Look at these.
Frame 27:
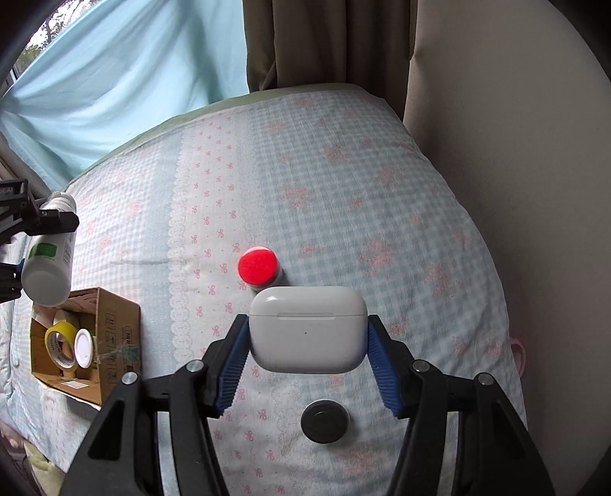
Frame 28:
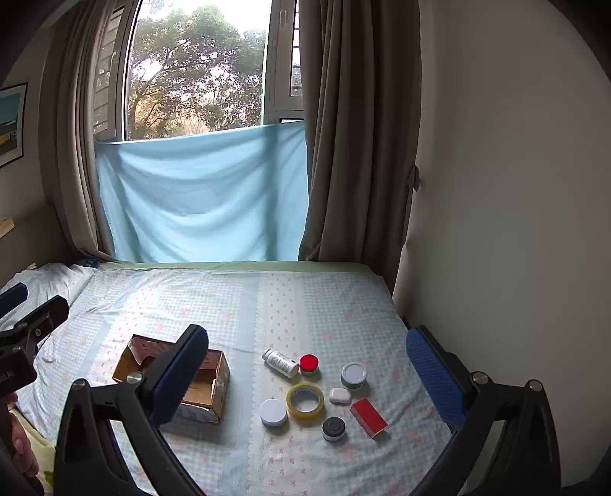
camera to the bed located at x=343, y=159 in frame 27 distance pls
394 mm
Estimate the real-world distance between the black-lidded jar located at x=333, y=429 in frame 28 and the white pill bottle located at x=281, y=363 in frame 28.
232 mm
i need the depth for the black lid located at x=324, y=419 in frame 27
206 mm
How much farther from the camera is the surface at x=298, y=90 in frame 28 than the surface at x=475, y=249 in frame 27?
590 mm
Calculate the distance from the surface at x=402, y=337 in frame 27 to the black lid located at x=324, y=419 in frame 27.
141 mm
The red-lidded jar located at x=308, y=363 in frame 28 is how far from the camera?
599 mm
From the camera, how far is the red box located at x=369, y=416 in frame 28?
453 mm
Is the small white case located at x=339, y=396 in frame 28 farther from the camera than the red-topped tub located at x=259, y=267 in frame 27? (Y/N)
Y
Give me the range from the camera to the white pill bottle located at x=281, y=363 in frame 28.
592 mm
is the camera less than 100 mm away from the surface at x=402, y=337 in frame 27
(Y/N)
N
